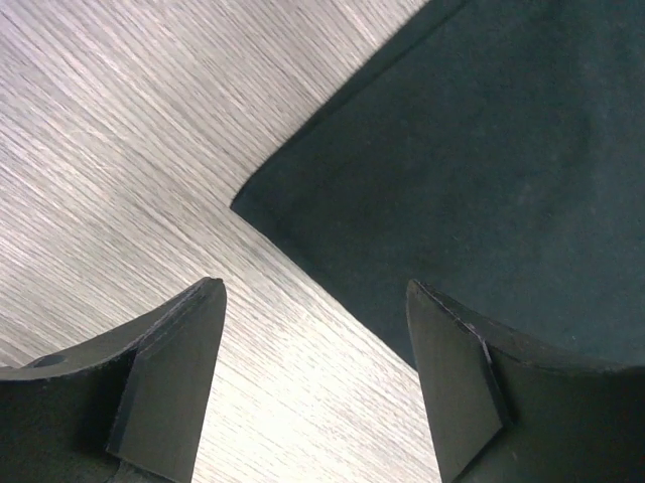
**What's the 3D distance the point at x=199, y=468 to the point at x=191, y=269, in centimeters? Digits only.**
12.0

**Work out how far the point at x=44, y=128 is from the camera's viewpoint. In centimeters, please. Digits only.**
15.3

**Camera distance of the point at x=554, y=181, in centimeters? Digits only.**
17.8

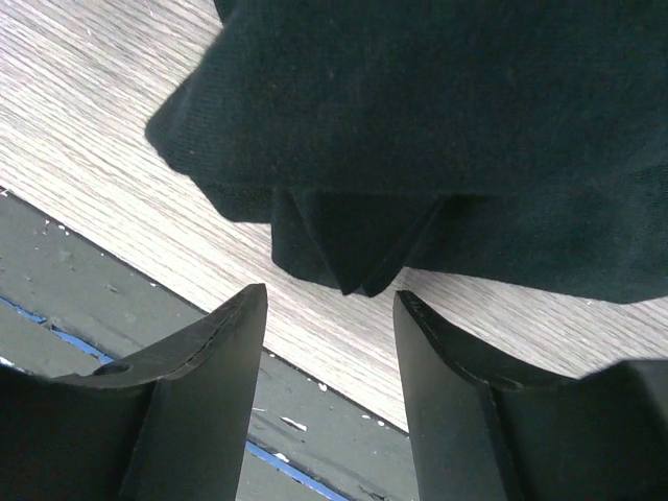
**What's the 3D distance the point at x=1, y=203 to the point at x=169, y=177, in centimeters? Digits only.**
9.0

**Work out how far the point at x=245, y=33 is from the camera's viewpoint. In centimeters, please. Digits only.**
5.8

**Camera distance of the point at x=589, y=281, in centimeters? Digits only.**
12.3

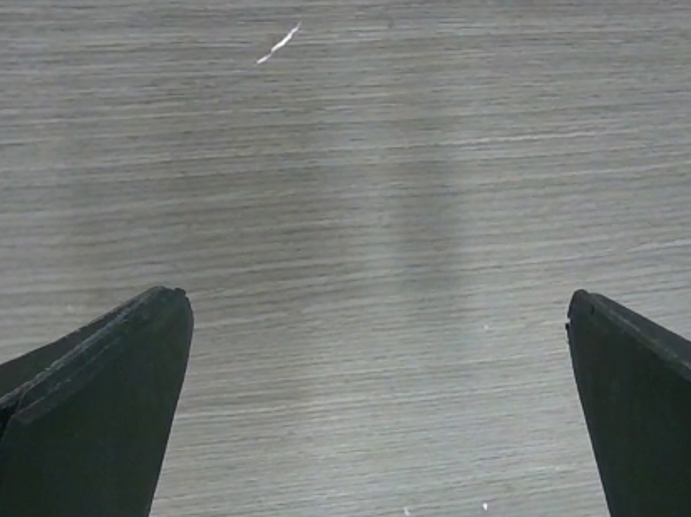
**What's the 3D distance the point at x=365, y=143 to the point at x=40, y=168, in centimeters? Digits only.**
12.8

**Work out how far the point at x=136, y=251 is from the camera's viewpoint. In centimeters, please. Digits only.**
26.7

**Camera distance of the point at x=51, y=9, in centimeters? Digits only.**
25.9

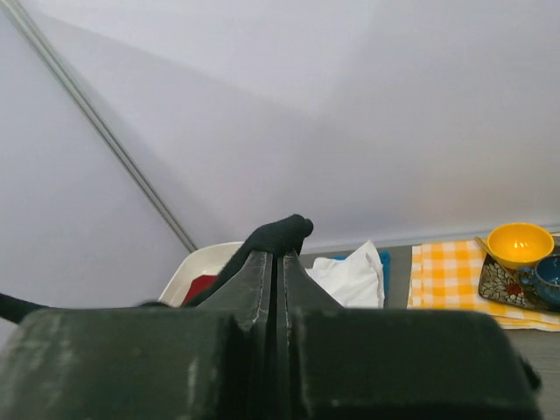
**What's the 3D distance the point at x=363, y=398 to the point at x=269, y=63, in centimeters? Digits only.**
78.4

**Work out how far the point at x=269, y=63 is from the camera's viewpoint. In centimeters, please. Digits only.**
73.9

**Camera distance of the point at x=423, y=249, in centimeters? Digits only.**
83.2

